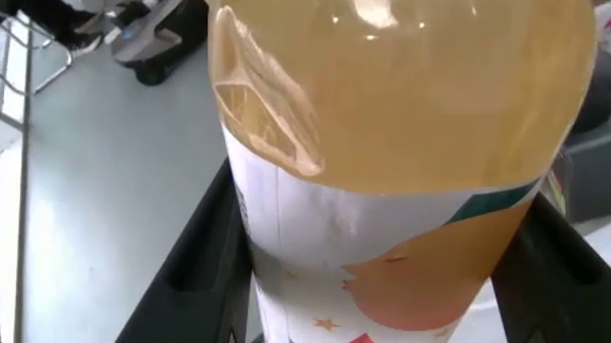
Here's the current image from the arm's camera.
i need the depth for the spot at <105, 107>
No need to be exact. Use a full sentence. From where the picture was taken, the spot at <105, 107> is about 7 ft away.
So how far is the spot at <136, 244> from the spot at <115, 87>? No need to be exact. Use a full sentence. As the crow flies, the spot at <136, 244> to the spot at <115, 87> is 3 ft.
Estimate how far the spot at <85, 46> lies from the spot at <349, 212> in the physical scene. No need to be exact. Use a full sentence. Measured in 3D, the distance from the spot at <349, 212> to the spot at <85, 46> is 9 ft.
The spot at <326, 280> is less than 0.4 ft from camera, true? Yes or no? yes
